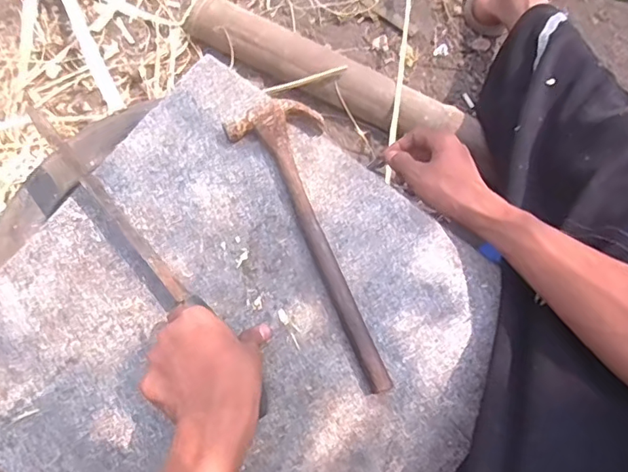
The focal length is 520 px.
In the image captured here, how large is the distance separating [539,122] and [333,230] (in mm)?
302

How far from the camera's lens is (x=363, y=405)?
49.4 cm

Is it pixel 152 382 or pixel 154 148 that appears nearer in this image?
pixel 152 382

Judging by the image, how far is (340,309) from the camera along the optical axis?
49.5cm

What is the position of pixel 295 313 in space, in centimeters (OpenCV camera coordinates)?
(-1.9, 7.6, 51.3)

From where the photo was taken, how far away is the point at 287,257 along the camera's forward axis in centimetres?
52.7

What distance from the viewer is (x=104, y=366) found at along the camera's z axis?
1.633 feet

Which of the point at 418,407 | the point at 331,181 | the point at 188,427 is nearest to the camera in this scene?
the point at 188,427

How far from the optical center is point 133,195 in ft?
1.772

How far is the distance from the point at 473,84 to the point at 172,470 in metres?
0.765

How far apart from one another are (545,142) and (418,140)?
14.7 cm

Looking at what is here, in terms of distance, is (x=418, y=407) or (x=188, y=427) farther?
(x=418, y=407)

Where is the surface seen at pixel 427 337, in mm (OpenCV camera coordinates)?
(110, 98, 509)

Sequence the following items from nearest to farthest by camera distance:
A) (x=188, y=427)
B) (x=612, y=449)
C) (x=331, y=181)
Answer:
(x=188, y=427) → (x=612, y=449) → (x=331, y=181)

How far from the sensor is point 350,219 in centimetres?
53.6

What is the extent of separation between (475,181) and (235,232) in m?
0.244

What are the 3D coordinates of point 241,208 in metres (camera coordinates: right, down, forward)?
(-0.075, -0.029, 0.539)

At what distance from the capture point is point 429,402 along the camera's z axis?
1.626 feet

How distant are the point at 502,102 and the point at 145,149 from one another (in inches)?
18.62

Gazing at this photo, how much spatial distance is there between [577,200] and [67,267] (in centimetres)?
50.3

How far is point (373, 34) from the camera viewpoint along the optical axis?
90.6 cm

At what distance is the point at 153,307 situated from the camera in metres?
0.512

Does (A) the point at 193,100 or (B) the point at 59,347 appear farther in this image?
(A) the point at 193,100
